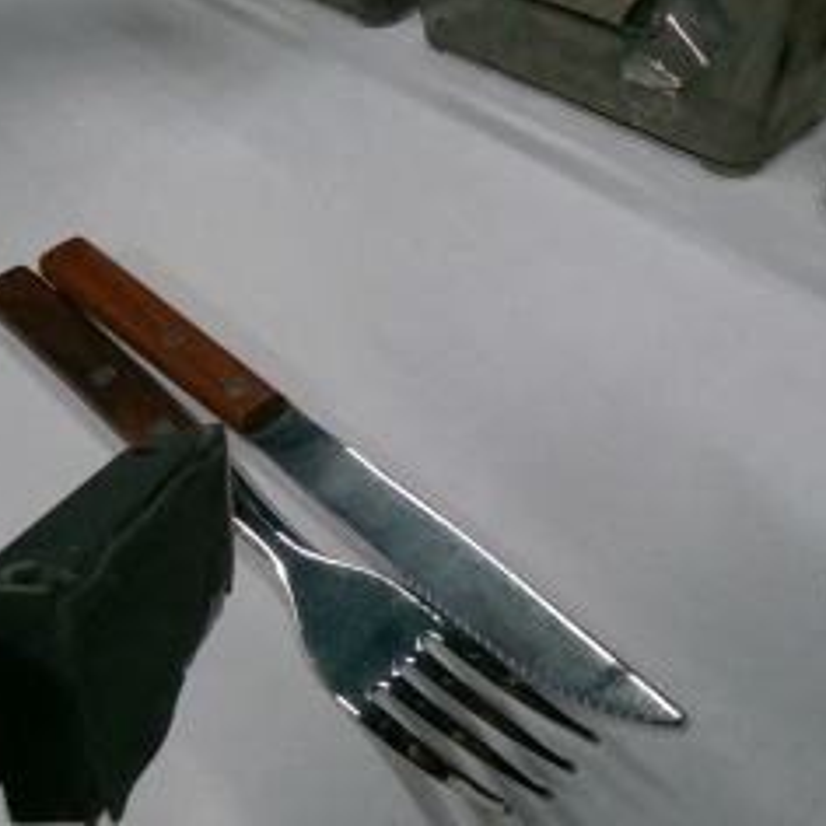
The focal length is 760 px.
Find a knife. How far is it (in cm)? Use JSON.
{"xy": [463, 582], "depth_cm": 14.9}
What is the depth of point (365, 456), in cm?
17.2
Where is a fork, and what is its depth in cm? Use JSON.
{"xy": [383, 642], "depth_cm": 14.3}
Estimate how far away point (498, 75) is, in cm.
27.6
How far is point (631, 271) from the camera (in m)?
0.20
